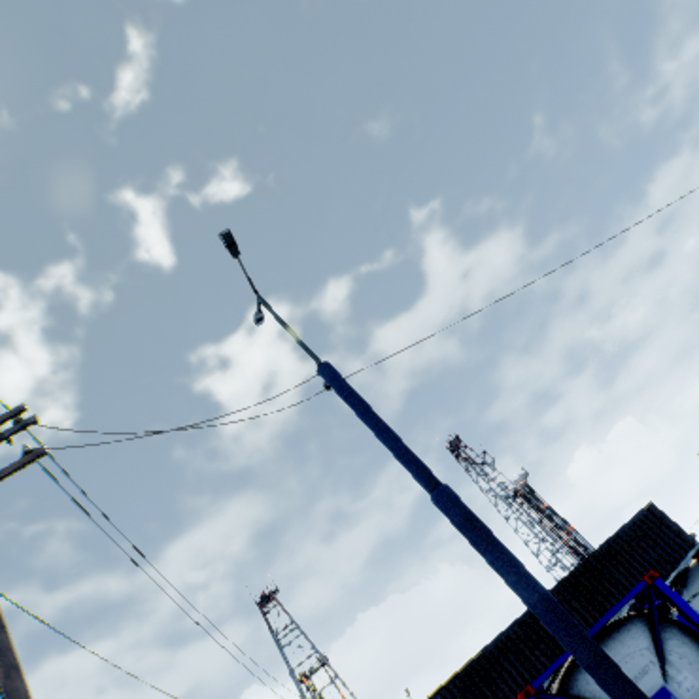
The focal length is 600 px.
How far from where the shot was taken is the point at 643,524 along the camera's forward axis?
23757 mm

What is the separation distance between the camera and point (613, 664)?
19.0 feet

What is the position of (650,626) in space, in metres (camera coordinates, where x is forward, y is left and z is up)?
(8.80, -4.72, -4.32)

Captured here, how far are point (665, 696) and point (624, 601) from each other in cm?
138

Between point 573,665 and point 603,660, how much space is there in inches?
134

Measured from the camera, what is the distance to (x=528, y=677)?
68.3ft

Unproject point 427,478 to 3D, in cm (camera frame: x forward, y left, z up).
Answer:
(749, -103, -166)

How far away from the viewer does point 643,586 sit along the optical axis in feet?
29.6

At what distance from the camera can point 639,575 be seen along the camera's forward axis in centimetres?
2245

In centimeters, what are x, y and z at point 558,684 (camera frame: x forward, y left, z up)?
(860, -320, -510)

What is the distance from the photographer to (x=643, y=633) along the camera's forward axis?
872 centimetres

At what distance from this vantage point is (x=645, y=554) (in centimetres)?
2295

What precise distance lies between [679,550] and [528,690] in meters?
18.2

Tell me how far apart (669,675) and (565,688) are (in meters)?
1.50

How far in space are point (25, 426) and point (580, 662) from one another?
7.48m

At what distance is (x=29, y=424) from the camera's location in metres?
8.38

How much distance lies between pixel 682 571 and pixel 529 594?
976 cm

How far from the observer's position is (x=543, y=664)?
21.0 metres
